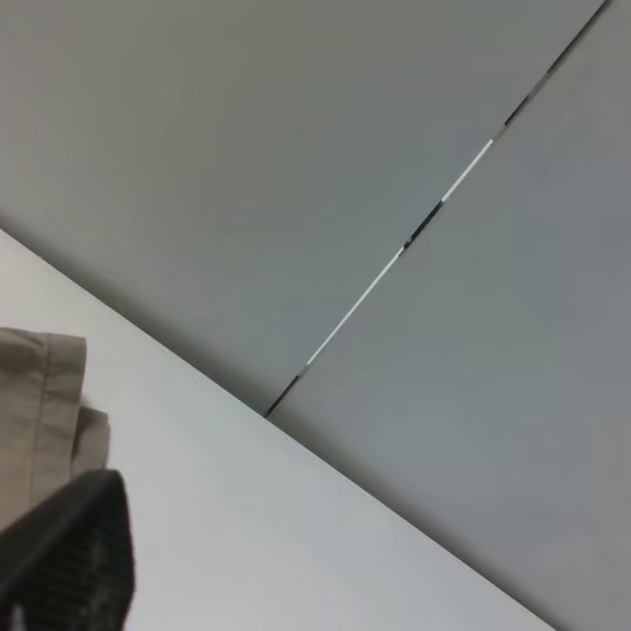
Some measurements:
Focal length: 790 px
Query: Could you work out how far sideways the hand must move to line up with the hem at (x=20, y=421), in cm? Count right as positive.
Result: -22.1
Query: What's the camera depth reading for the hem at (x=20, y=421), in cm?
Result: 47.8
